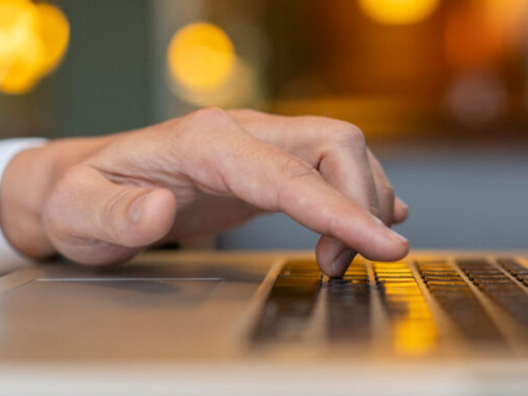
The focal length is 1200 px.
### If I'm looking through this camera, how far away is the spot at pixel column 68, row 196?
approx. 48.5 cm

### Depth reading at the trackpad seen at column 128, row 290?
approx. 42.6 cm

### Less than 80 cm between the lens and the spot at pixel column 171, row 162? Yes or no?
yes

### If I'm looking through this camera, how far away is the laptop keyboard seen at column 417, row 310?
approx. 36.8 cm

